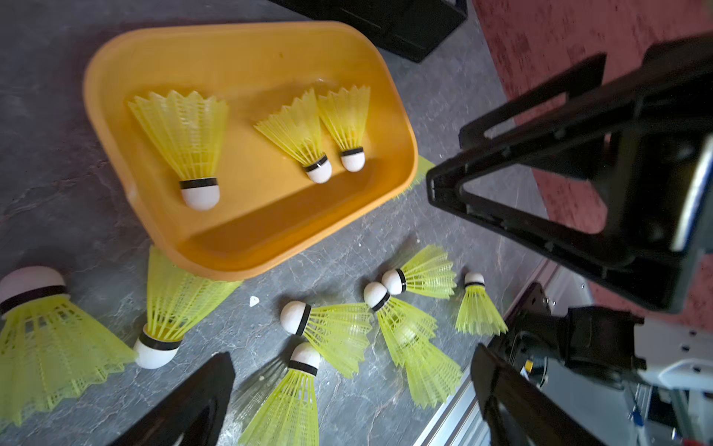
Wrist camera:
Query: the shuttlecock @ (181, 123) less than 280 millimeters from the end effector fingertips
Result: Yes
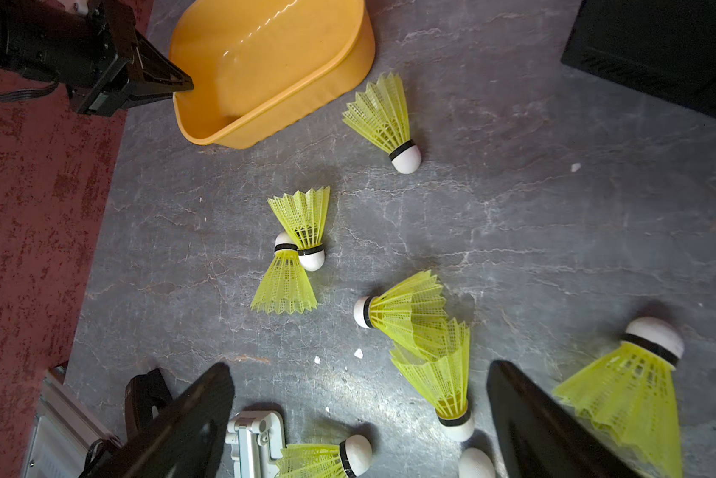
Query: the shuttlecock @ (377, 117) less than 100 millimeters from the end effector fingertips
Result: No
